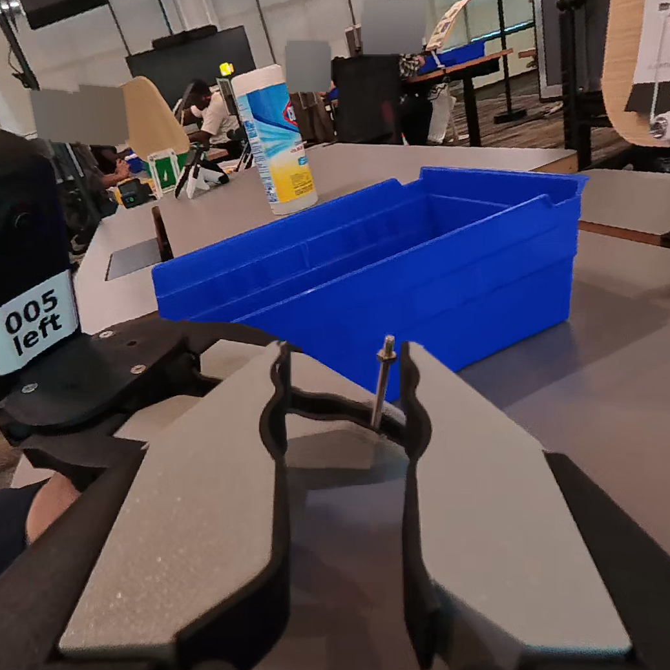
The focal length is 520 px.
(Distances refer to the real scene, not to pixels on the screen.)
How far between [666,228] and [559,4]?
657mm

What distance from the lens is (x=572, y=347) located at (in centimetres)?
36.3

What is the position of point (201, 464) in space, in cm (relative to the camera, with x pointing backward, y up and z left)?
(-8.8, -2.3, 2.3)

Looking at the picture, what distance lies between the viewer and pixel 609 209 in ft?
1.940

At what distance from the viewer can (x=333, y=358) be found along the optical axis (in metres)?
0.323

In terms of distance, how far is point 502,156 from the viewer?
34.89 inches

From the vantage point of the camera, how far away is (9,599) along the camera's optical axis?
0.065 m

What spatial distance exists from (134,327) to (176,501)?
0.168 meters

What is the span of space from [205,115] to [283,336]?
3.715 metres

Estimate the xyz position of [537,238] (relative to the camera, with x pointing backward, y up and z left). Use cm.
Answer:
(-34.9, 6.1, -13.4)

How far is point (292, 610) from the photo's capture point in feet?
0.746

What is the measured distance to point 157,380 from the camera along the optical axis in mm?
203

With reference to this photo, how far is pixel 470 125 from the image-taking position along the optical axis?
444.6 cm

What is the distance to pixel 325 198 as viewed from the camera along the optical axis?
98.4 cm

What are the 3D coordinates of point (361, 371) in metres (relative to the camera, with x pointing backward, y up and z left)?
(-0.337, -0.025, -0.017)
